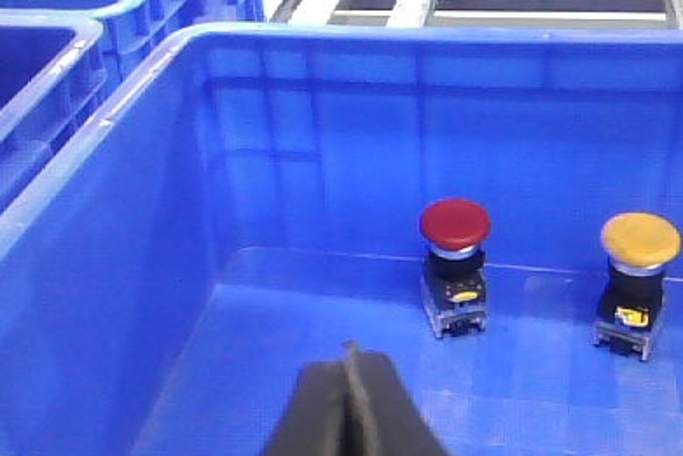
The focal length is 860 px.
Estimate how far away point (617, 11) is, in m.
1.042
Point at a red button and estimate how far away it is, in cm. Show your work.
Location: (453, 224)
Opposite edges: (421, 224), (489, 224)
Span in pixels = 489 - 421 = 68 px
True span ≈ 3.6 cm
Distance from the camera = focal length * true span / span in pixels = 860 * 3.6 / 68 = 45.5 cm
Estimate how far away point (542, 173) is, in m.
0.500
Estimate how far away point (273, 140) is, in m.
0.529
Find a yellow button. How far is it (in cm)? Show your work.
Location: (640, 238)
Opposite edges: (601, 239), (680, 239)
Span in pixels = 680 - 601 = 79 px
True span ≈ 3.8 cm
Distance from the camera = focal length * true span / span in pixels = 860 * 3.8 / 79 = 41.4 cm
